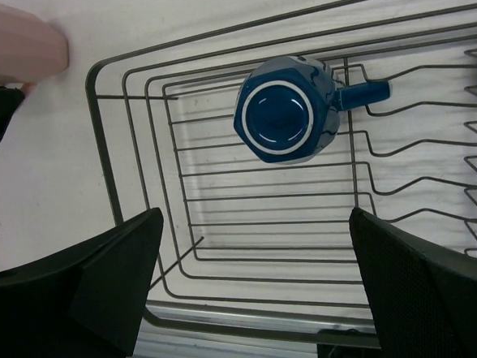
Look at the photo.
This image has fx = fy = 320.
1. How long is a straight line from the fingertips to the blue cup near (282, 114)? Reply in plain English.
3 in in a straight line.
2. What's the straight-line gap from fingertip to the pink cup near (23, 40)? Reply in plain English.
Around 13 in to the pink cup near (23, 40).
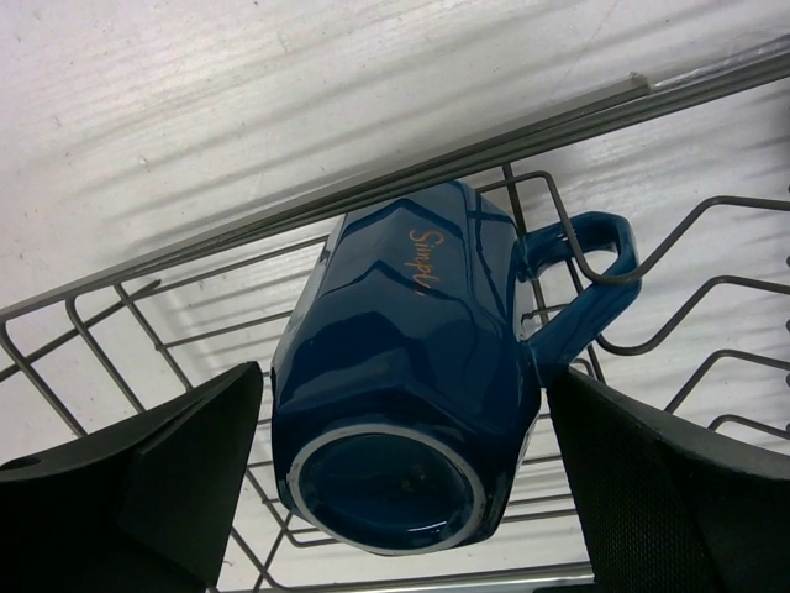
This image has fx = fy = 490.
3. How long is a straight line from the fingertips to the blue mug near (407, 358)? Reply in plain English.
2 in in a straight line.
